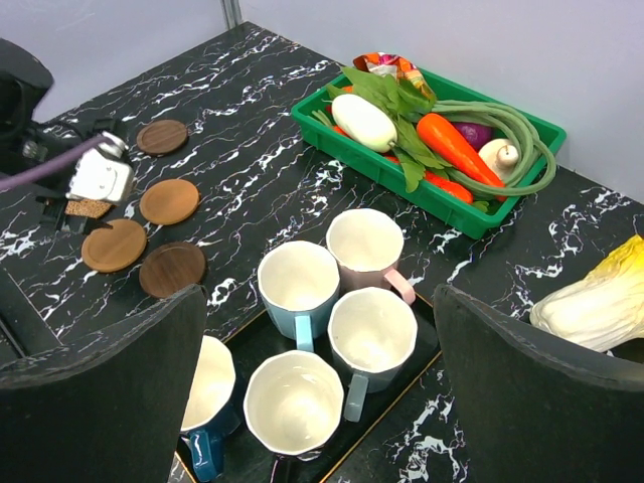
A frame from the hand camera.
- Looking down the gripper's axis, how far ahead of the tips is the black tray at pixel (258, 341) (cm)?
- approximately 13.6 centimeters
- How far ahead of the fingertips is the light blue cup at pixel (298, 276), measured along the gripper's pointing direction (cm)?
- approximately 16.8 centimeters
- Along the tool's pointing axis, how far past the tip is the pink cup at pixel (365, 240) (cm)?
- approximately 21.0 centimeters
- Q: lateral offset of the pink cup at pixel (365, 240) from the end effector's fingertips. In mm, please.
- right by 48 millimeters
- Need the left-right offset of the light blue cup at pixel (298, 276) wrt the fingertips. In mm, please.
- left by 27 millimeters
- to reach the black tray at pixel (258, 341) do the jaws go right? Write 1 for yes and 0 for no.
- 0
